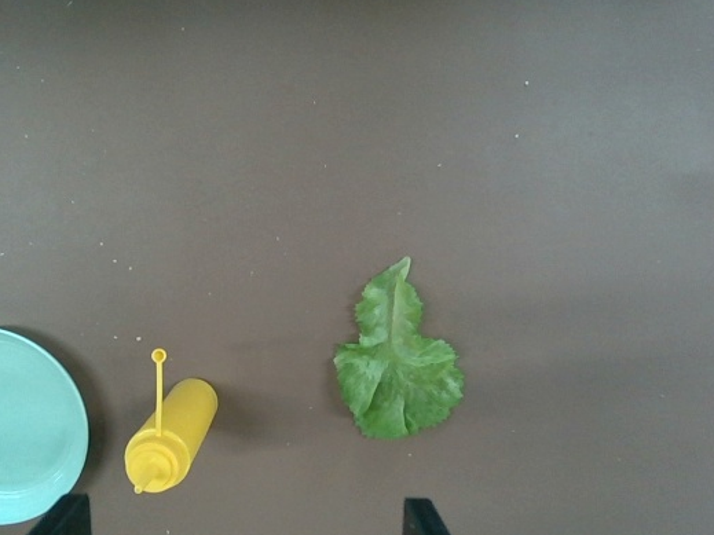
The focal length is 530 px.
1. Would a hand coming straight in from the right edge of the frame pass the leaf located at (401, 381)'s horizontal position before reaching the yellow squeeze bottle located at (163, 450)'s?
yes
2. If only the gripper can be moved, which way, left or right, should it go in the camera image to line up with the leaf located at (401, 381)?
right
